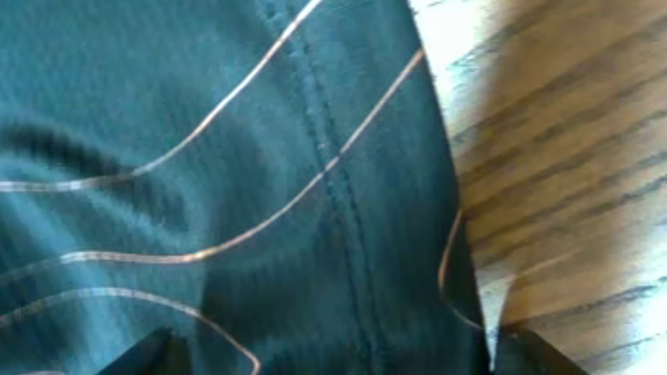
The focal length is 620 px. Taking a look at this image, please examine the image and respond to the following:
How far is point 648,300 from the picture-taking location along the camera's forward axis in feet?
0.295

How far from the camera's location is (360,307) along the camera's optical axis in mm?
96

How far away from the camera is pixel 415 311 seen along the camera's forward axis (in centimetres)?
9.5

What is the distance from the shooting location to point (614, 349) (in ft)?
0.308

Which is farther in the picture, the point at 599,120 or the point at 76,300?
the point at 76,300

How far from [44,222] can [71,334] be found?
0.83 inches

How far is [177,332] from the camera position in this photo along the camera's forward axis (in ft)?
0.343

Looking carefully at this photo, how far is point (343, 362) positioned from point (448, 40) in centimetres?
5.3

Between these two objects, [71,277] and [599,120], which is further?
[71,277]

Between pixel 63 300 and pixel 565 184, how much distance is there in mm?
84

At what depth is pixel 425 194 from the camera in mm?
89

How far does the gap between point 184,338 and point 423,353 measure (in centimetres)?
3.9

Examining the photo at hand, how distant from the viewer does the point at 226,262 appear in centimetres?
9.8

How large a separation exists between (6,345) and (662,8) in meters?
0.119

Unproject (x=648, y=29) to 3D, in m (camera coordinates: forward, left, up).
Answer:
(0.077, -0.041, 0.020)

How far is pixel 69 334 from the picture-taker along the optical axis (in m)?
0.109

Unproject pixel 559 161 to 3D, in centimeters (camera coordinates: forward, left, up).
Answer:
(8.6, -3.2, 0.4)

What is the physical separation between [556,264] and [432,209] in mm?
20

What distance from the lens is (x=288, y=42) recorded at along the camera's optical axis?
0.085 meters

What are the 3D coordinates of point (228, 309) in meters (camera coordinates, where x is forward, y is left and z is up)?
(0.101, 0.017, -0.019)
